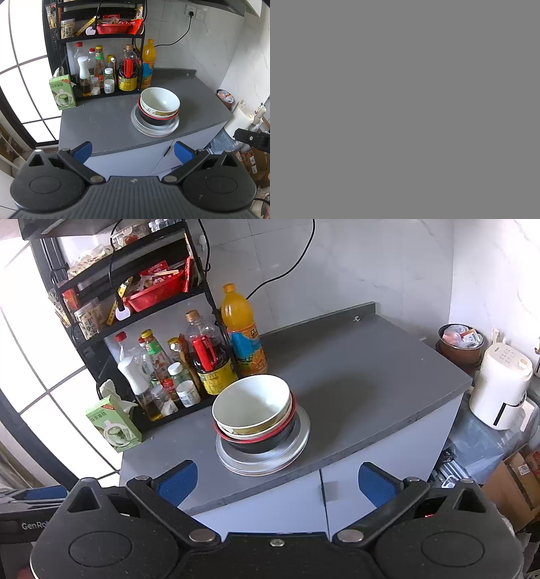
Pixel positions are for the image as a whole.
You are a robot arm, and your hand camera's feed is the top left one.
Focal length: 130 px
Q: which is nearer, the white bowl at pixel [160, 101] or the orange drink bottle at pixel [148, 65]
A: The white bowl
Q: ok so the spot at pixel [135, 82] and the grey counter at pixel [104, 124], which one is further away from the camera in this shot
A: The spot at pixel [135, 82]
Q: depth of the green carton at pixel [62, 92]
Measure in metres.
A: 0.481 metres
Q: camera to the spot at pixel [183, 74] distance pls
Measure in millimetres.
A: 921 millimetres
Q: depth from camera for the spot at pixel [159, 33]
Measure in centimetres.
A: 65.3 centimetres
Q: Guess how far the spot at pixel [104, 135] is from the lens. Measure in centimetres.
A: 47.7 centimetres
